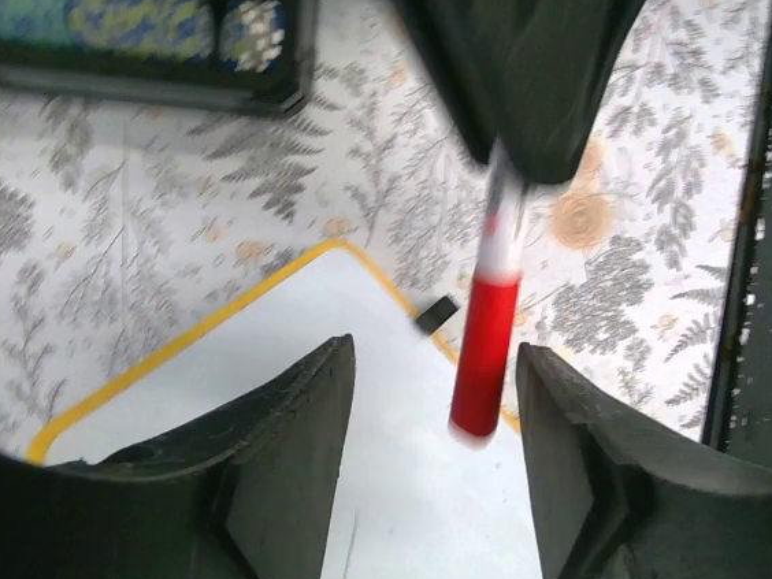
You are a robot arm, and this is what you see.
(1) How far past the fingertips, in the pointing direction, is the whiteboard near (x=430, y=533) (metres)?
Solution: 0.010 meters.
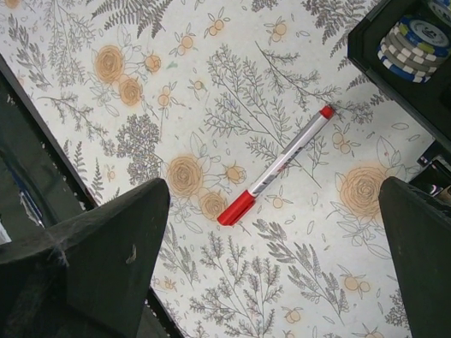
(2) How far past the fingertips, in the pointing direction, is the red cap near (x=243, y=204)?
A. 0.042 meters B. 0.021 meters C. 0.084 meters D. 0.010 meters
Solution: C.
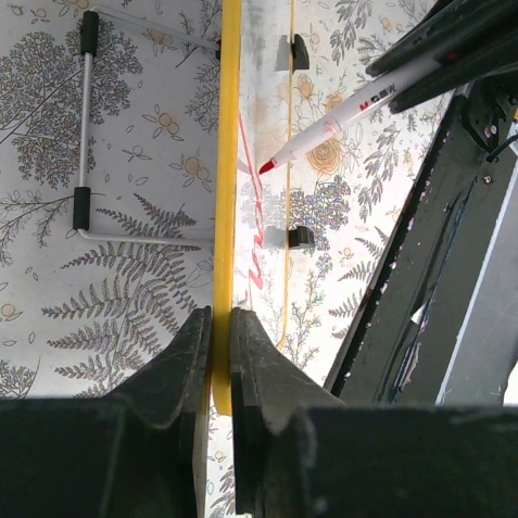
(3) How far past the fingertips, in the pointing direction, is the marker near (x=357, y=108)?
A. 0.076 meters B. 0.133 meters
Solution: A.
